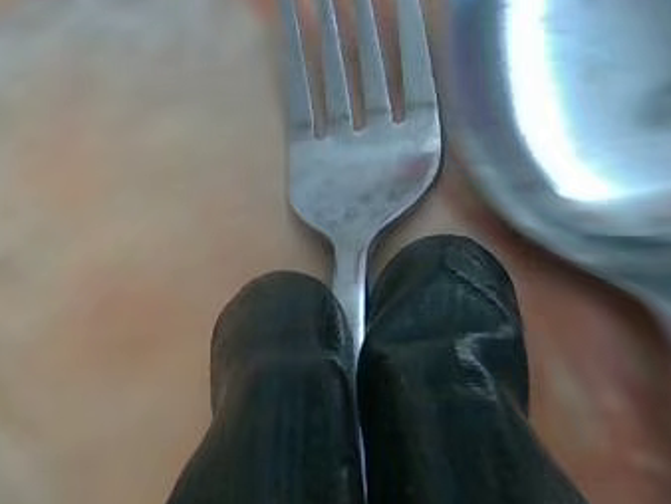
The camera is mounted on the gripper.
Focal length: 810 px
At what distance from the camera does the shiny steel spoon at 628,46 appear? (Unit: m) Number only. 0.099
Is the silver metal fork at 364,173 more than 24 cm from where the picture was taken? no
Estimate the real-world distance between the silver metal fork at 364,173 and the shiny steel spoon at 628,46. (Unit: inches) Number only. 1.5
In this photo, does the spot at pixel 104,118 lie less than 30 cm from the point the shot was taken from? yes
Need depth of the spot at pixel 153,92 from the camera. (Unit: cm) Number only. 14.4
